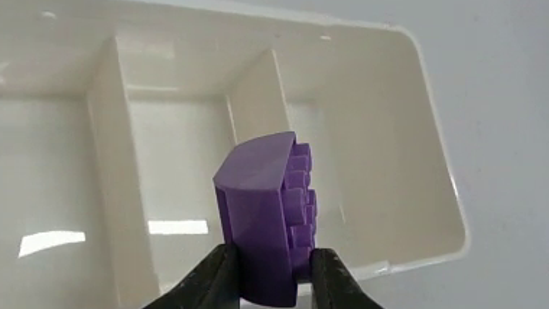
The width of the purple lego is 24 millimetres.
